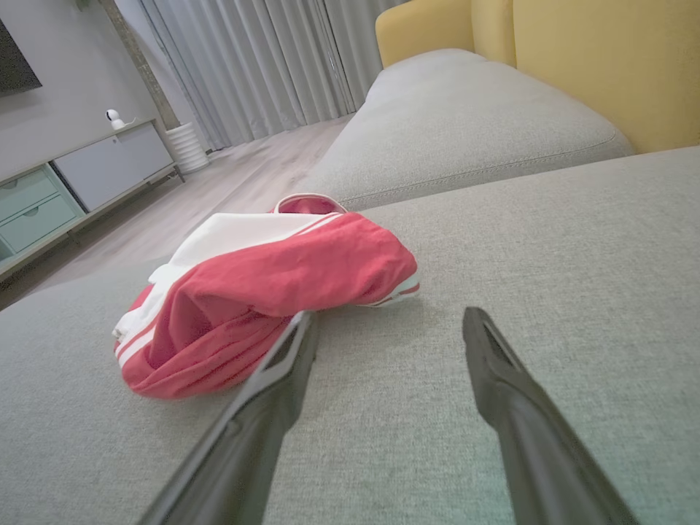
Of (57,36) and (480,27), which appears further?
(57,36)

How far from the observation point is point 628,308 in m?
0.17

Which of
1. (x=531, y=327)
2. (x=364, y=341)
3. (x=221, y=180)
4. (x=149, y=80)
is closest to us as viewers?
(x=531, y=327)

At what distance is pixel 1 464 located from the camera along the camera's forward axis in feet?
0.75

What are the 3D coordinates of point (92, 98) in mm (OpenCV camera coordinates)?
(-1773, -1131, 2697)

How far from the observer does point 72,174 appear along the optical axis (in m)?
2.17

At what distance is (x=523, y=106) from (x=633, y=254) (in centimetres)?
52.4

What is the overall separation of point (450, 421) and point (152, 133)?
3.17 metres

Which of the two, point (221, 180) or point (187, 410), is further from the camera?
point (221, 180)

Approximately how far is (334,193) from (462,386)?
482 millimetres

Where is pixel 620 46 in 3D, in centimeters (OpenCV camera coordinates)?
(43.0, -34.8, 54.9)

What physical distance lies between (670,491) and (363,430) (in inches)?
4.67

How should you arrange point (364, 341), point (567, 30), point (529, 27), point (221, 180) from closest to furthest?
point (364, 341) → point (567, 30) → point (529, 27) → point (221, 180)

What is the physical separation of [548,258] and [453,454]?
0.466ft

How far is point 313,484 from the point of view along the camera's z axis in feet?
0.49

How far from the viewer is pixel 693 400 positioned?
0.405ft

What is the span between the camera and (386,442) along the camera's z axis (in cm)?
15.3

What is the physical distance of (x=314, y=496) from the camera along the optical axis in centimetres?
14.5

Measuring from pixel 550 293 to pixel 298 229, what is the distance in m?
0.15

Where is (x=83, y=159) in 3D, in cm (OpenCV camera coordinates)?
(-152.9, -59.0, 223.7)

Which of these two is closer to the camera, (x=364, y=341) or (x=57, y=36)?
(x=364, y=341)

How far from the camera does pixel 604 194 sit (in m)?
0.27

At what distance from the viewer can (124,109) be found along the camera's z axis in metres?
2.93
